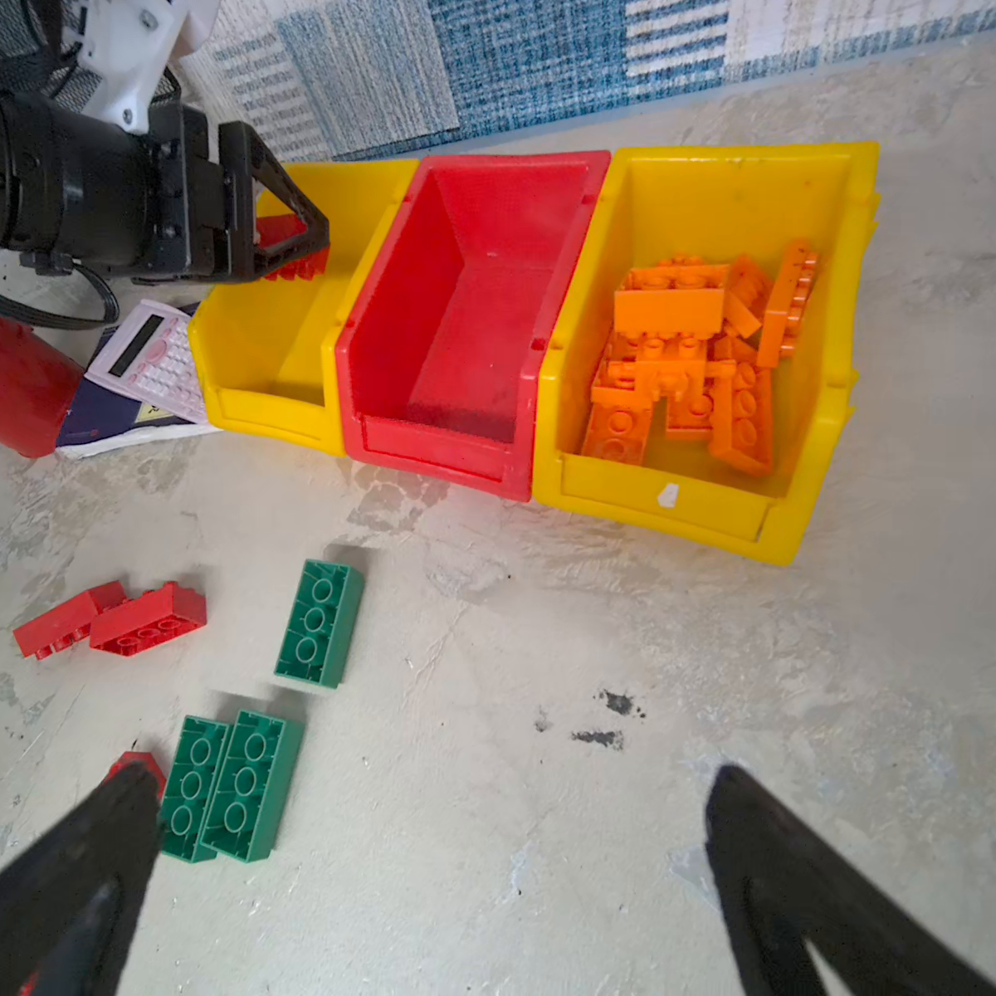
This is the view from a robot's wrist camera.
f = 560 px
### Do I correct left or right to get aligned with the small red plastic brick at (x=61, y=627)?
Left

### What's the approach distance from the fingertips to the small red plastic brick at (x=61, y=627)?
~23.5cm

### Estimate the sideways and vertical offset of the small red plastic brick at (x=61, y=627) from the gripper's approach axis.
Left: 24.3cm, down: 15.6cm

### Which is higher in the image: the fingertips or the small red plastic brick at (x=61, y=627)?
The small red plastic brick at (x=61, y=627)

